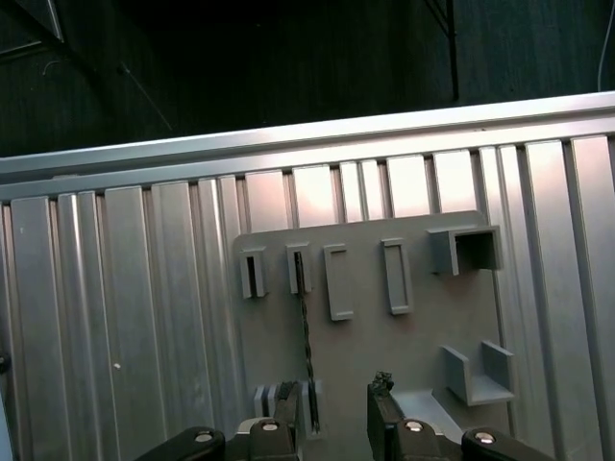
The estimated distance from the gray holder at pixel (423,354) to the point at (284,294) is 12 cm.
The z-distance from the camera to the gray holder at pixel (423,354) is 31 cm.
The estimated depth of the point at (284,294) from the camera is 31 cm.
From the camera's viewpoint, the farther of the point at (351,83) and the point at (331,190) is the point at (351,83).
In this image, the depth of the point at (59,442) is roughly 31 cm.
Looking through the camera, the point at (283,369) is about 31 cm away.
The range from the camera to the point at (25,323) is 31 cm.
